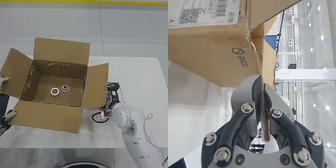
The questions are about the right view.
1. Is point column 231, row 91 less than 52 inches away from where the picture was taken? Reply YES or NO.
YES
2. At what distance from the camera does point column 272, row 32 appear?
Point column 272, row 32 sits about 3223 millimeters away.
